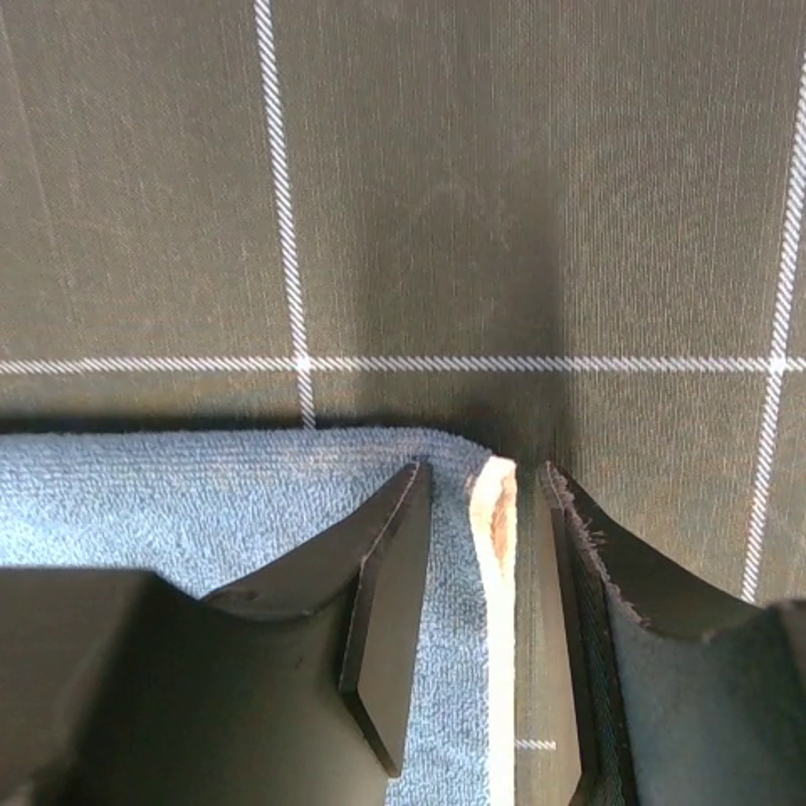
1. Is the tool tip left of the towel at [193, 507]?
No.
